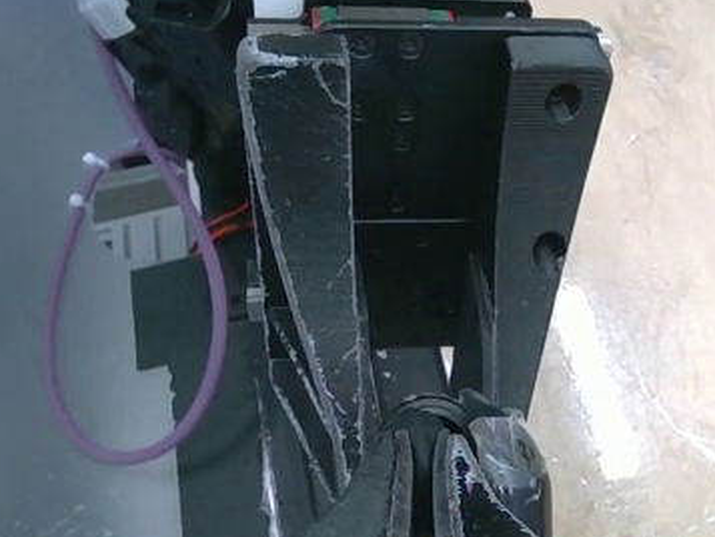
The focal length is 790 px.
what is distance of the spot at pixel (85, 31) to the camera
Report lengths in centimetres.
Roughly 59.1 cm from the viewpoint.

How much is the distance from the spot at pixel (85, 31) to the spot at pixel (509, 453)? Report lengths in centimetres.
Straight line: 53.2 cm.

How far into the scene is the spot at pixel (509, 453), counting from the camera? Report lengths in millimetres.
I'd say 148 mm.

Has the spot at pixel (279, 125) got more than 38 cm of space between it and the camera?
No

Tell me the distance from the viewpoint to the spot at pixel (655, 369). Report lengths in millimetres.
Estimated at 400 mm.

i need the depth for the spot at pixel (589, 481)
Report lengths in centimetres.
Estimated at 37.8 cm.

